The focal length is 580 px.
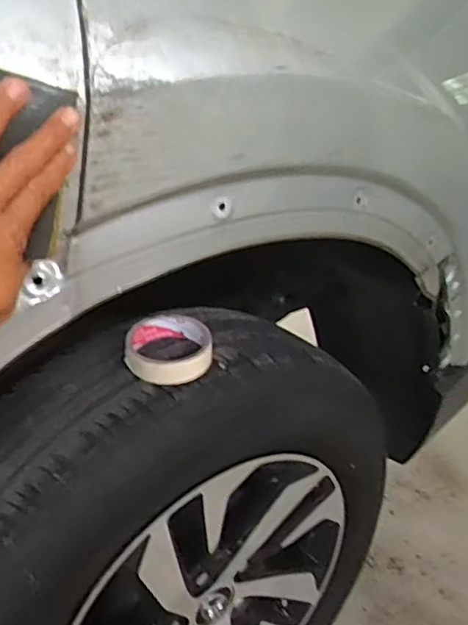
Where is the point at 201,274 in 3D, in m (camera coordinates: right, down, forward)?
(-0.043, -0.051, 0.776)

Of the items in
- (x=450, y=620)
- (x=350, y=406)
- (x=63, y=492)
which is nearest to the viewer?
(x=63, y=492)

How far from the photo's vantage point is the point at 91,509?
0.525m

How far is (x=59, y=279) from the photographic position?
41.1 centimetres

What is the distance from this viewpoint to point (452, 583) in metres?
1.132

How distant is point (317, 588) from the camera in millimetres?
845

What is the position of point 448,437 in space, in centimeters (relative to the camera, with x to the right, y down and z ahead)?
(56.1, 32.5, 154.0)

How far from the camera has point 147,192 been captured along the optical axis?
0.419 m

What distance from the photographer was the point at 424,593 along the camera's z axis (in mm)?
1113

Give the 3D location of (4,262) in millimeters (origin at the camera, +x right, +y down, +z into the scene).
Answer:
(-129, -28, 322)

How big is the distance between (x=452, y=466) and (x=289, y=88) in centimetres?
124.4

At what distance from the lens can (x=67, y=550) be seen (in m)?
0.516

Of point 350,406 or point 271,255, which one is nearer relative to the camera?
point 350,406

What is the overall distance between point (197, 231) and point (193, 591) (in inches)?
17.37

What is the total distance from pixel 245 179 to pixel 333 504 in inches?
19.64

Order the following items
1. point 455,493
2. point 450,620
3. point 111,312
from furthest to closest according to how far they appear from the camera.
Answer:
1. point 455,493
2. point 450,620
3. point 111,312

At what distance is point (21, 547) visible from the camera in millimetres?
499

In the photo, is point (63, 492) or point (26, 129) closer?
point (26, 129)

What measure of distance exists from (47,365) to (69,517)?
0.571ft

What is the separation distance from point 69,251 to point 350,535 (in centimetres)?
62.6

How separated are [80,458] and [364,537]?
20.37 inches

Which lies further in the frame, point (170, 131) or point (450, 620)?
point (450, 620)

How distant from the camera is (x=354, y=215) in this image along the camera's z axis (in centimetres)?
58.4
